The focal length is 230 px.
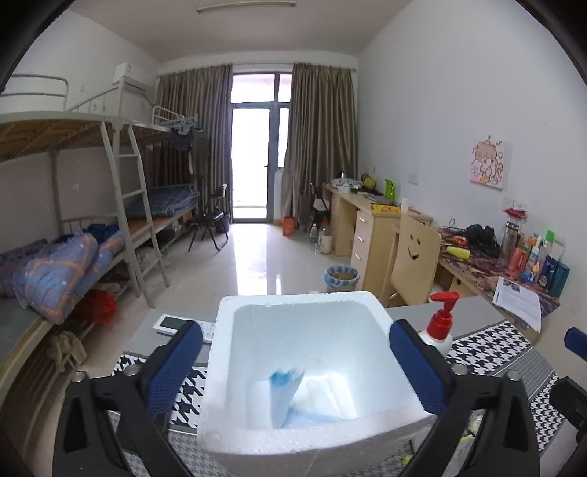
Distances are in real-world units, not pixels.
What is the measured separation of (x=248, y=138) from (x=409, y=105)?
250.9cm

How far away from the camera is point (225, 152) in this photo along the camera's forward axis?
3191 mm

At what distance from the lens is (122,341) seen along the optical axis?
1.112 m

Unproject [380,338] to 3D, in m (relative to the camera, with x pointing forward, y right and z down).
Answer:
(0.205, 0.086, 0.083)

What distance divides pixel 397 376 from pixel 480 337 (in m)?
0.402

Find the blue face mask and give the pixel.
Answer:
(285,394)

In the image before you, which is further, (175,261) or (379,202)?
(175,261)

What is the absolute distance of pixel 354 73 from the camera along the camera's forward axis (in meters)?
2.782

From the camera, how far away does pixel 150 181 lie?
313.3 centimetres

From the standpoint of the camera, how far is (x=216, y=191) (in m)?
2.480

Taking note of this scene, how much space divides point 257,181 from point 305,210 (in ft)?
3.384

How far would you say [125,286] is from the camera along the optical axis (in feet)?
5.103

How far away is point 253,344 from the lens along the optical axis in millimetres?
250

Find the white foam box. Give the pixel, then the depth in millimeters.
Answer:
(371, 322), 228 millimeters

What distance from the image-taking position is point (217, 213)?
2741mm

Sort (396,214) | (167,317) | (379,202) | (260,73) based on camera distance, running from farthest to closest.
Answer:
1. (260,73)
2. (379,202)
3. (396,214)
4. (167,317)

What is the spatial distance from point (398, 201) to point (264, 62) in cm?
307.2

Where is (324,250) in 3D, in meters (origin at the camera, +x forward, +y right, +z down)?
(2.688, 0.344, -0.063)

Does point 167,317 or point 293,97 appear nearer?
point 167,317
